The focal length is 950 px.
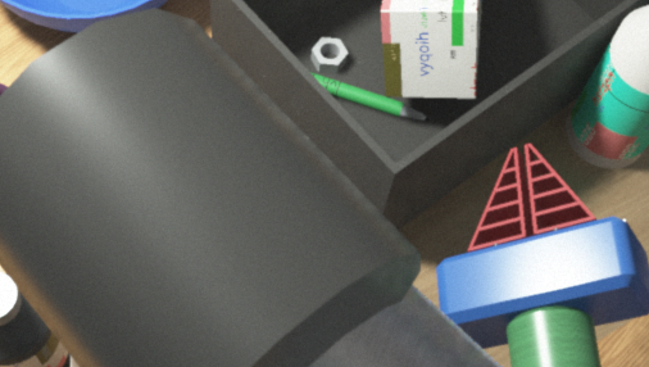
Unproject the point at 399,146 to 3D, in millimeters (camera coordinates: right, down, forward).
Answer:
(60, -29, 760)

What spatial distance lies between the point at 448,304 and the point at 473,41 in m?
0.244

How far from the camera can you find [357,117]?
77.0 centimetres

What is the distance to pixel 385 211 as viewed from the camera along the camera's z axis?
66.3 centimetres

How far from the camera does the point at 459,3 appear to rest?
68.2 cm

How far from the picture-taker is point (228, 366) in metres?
0.245

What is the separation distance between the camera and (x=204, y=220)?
25.8 cm

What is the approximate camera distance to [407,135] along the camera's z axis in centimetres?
76.5

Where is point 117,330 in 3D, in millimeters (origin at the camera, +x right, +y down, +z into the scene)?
(-57, 41, 261)

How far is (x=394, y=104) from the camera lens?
764 millimetres

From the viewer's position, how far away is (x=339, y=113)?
632 millimetres

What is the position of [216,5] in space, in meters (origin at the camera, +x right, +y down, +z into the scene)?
(-0.079, -0.129, 0.698)

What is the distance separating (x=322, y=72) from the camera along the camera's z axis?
78.6cm
